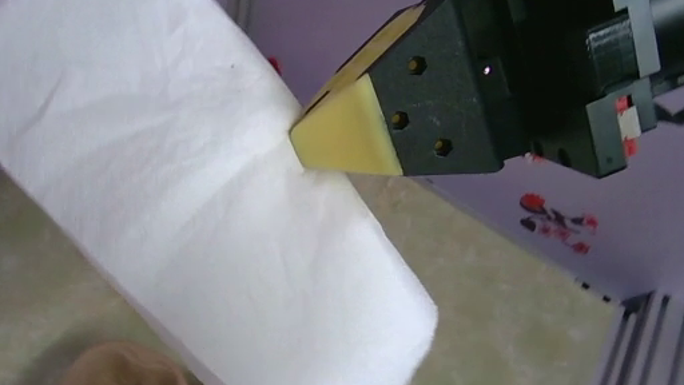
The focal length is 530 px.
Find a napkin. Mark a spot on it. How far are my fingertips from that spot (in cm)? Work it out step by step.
Where the fingertips would meet: at (273, 384), depth ≈ 9.5 cm
Napkin: at (111, 86), depth ≈ 17.7 cm
Ahead = object depth - fingertip depth = 17.7 - 9.5 = 8.2 cm
Right of the fingertips ≈ -5.4 cm
Down from the fingertips ≈ -7.5 cm
Distance = sqrt(ahead^2 + right^2 + down^2) = sqrt(8.2^2 + (-5.4)^2 + (-7.5)^2) = 12.4 cm
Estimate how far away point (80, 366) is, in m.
0.460
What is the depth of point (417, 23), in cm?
16.2
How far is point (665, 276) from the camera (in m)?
0.689
